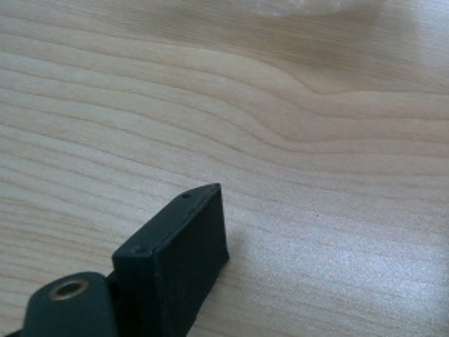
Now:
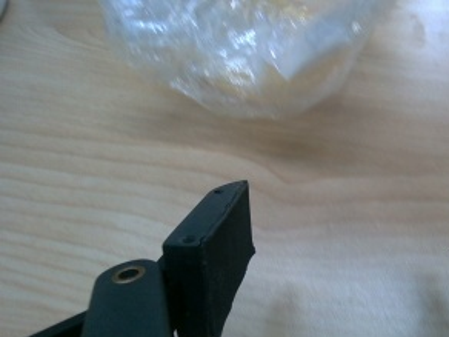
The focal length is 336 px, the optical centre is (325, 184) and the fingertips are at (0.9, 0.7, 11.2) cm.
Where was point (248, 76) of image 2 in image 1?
out of view
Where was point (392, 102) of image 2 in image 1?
[436, 16]
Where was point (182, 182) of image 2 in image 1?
[191, 82]
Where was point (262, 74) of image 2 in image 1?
out of view
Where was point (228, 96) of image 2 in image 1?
out of view
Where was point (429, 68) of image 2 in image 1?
out of view
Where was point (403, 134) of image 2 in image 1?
[448, 52]
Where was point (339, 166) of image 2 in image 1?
[374, 80]
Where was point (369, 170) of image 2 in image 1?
[409, 86]
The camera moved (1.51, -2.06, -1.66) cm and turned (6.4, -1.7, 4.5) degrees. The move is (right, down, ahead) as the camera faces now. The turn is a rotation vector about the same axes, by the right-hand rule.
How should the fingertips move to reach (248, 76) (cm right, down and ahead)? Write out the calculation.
In image 1: out of view, so can't triangulate
Depth by eye: about 15.8 cm
Right of the camera = (x - centre x) * depth / focal length = (248 - 325) * 15.8 / 336 = -3.6 cm
Down from the camera = (y - centre y) * depth / focal length = (76 - 184) * 15.8 / 336 = -5.1 cm
From the fingertips = (right, down, depth) - fingertips = (-3.6, -5.1, 15.8) - (0.9, 0.7, 11.2) = (-4.5, -5.8, 4.6) cm
Between the fingers? no
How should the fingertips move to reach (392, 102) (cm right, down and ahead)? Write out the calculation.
In image 1: (436, 16)
Lens distortion: small
Without the rotation = (436, 16) rotated by (-6.4, 1.7, -4.5) degrees = (430, 51)
Shift in y = 51 - 102 = -51 px
Pixels from centre = 51 - 184 = -133 px
Depth = (focal length * move down - pixels from centre * move ahead) / shift = (336 * (-2.06) - (-133) * (-1.66)) / (-51) = (-692.16 - 220.78) / (-51) = -912.94 / (-51) = 17.9 cm
Right of the camera = (x - centre x) * depth / focal length = (392 - 325) * 17.9 / 336 = 3.6 cm
Down from the camera = (y - centre y) * depth / focal length = (102 - 184) * 17.9 / 336 = -4.4 cm
From the fingertips = (right, down, depth) - fingertips = (3.6, -4.4, 17.9) - (0.9, 0.7, 11.2) = (2.7, -5.1, 6.7) cm
Between the fingers? no
